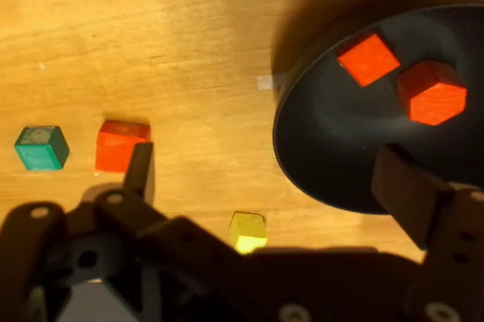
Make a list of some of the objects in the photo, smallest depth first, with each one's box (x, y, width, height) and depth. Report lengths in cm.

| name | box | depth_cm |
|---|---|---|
| red hexagonal block | [398, 60, 69, 66] | 27.3 |
| red cube | [338, 34, 62, 53] | 27.3 |
| red cube | [95, 120, 55, 52] | 33.5 |
| green block | [15, 126, 54, 45] | 35.0 |
| yellow block | [230, 212, 38, 42] | 41.0 |

